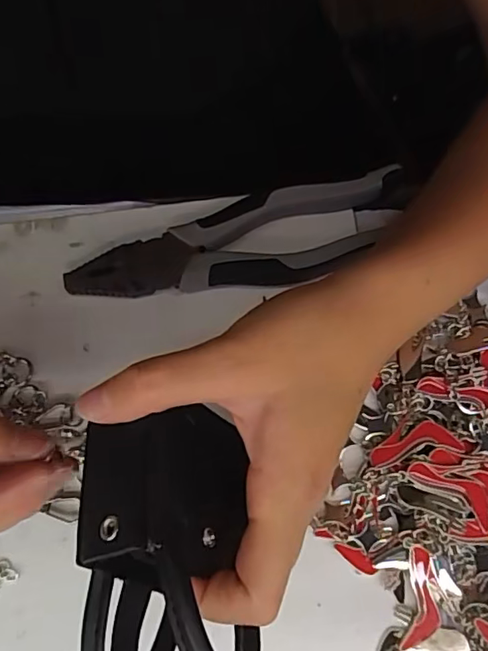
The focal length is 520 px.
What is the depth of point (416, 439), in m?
0.268
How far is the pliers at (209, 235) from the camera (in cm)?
29.2
